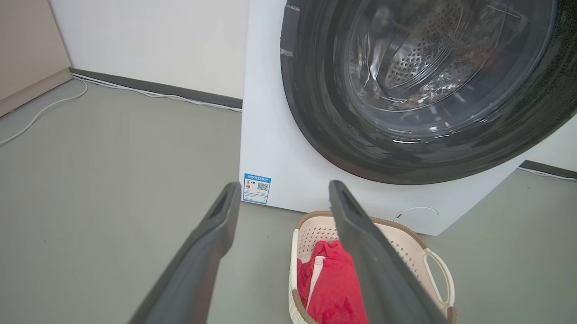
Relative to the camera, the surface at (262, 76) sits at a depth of 39 centimeters.
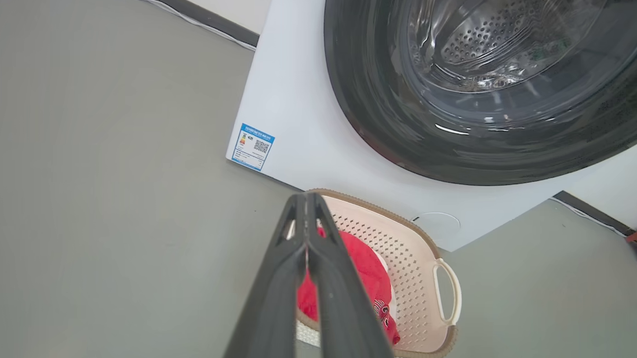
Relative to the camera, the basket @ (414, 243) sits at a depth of 56 centimeters.
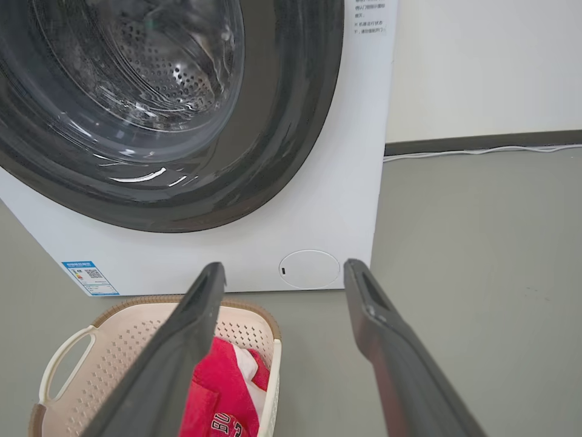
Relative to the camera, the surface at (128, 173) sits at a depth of 39 centimeters.
